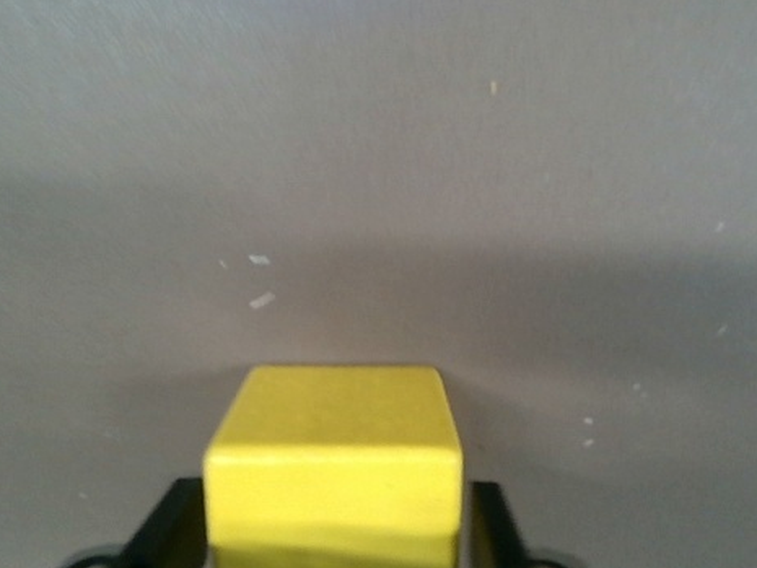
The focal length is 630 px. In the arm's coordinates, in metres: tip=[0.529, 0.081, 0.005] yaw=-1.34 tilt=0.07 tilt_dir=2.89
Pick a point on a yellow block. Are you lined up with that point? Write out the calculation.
Yellow block: pixel (332, 526)
Going straight down, the gripper lands at: (341, 511)
Gap right in the picture ~ 0.003 m
Gap up in the picture ~ 0.020 m (measured parallel to the ground, though from here the point appears below the landing spot)
Picture right, in the arm's axes = (cos(yaw), sin(yaw)) = (cos(-1.34), sin(-1.34)) = (0.229, -0.973)
Picture up, in the arm's axes = (-sin(yaw), cos(yaw)) = (0.973, 0.229)
Move = gap right * picture right + gap up * picture up = 0.003 * (0.229, -0.973) + 0.020 * (0.973, 0.229) = (0.020, 0.002) m
Target = tip + move = (0.529, 0.081) + (0.020, 0.002) = (0.549, 0.083) m
Distance to move = sqrt(0.020**2 + 0.002**2) = 0.02010 m
Lined up (within 0.02 m)? 0.02010 >= 0.02, so no
